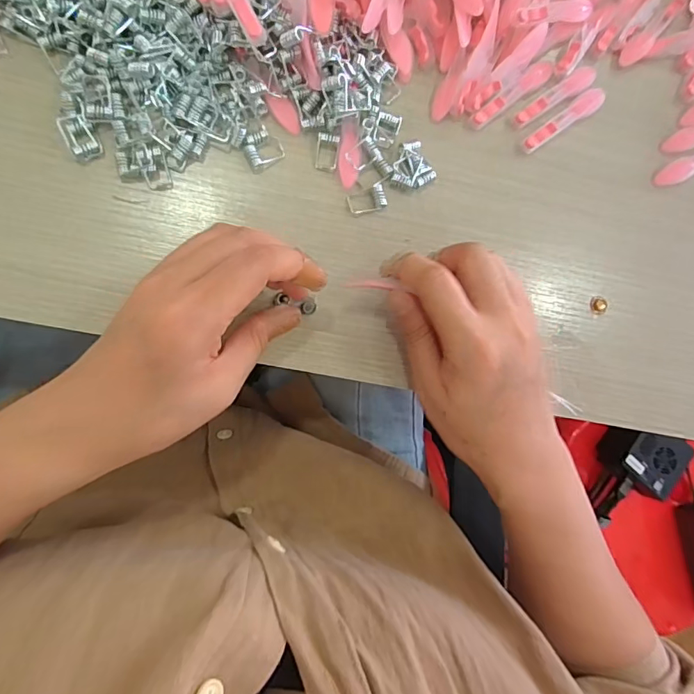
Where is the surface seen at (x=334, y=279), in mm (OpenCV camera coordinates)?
(-7, -42, 283)

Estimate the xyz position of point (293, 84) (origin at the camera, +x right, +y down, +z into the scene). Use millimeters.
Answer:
(-33, -161, 274)

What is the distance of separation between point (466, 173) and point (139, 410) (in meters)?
0.234

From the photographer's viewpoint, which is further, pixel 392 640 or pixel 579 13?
pixel 579 13

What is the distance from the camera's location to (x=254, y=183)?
0.281 m

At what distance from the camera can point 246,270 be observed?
198mm

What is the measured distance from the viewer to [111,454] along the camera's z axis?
0.216 m

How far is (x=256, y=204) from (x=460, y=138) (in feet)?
0.459

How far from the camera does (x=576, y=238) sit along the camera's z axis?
31.1cm

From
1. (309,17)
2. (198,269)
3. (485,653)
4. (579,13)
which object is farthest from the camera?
(579,13)

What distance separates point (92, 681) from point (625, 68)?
17.19 inches

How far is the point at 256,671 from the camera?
192 mm

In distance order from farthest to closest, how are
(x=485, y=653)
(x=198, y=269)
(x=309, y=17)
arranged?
(x=309, y=17)
(x=485, y=653)
(x=198, y=269)

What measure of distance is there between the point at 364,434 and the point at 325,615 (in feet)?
0.575

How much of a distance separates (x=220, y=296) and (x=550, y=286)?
0.215 m

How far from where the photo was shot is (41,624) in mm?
188

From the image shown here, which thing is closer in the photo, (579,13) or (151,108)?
(151,108)

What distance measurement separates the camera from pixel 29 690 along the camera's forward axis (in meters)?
0.168

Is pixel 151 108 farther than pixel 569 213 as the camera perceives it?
No

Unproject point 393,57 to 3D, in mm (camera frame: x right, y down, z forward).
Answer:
(30, -185, 283)

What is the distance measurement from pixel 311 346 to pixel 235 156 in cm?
12.5

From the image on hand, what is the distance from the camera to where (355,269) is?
28.6 cm

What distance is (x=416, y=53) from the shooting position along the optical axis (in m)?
0.295
